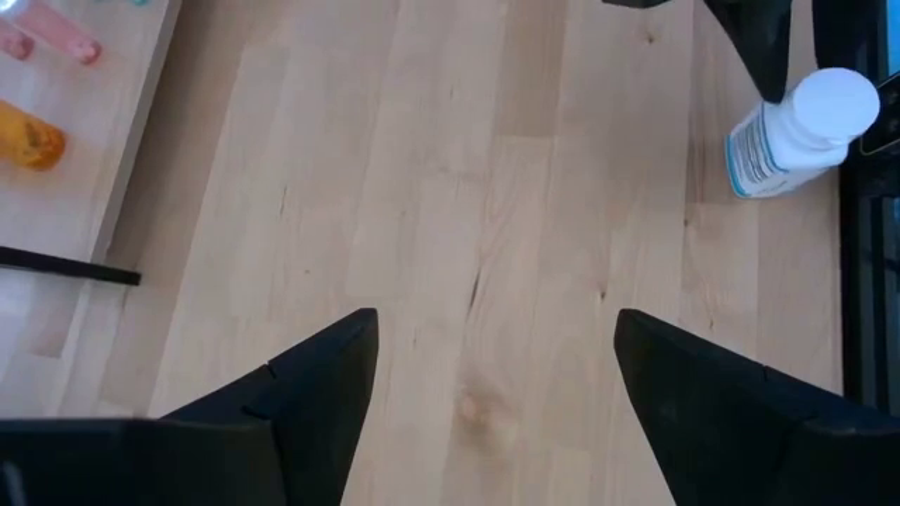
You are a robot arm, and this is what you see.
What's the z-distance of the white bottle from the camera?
It's roughly 24.5 centimeters from the lens.

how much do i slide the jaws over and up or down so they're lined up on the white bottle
Slide 17.0 centimeters right and 2.9 centimeters up.

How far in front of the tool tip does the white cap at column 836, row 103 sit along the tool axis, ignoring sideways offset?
I'd say 14.6 centimeters.

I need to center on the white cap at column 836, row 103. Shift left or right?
That's right.

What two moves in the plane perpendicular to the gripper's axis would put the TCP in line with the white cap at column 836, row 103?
Move 18.3 centimeters right and 5.1 centimeters up.

